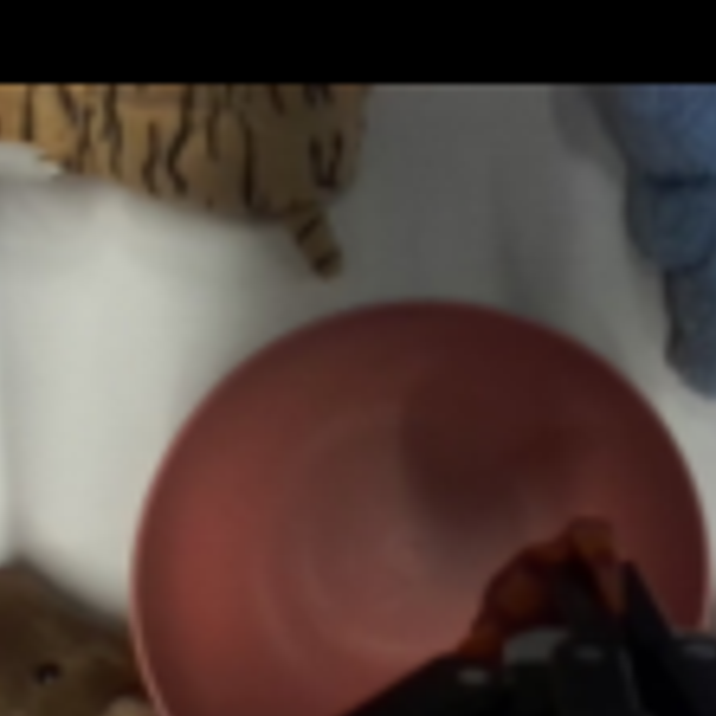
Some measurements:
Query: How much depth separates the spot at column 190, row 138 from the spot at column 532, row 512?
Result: 41 mm
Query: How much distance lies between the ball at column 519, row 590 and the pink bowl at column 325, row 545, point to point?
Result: 152 mm
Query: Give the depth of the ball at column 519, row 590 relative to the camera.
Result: 138 mm
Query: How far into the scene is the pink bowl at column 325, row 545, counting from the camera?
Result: 282 mm
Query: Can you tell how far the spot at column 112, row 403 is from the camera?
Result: 291 mm
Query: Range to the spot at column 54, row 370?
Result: 291 mm
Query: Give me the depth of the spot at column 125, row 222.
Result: 292 mm
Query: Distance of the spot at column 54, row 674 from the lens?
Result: 252 mm
